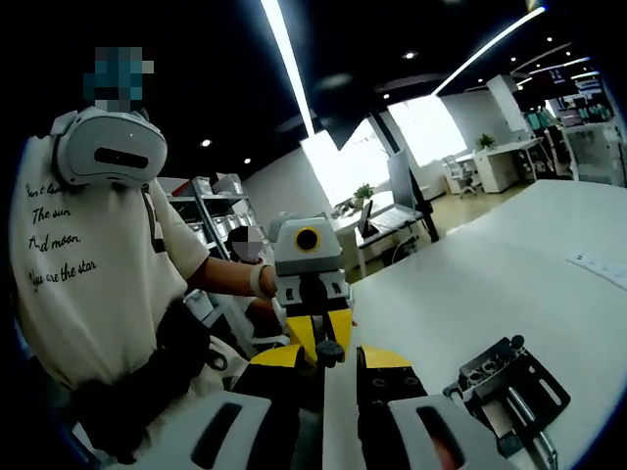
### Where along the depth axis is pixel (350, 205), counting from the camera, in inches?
138.4 in.

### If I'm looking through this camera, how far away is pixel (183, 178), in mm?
3184 mm.

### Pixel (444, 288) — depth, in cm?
42.6 cm.

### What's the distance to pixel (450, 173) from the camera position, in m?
3.982 m.

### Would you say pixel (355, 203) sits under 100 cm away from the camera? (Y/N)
N.

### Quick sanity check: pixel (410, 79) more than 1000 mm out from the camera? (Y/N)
Y.

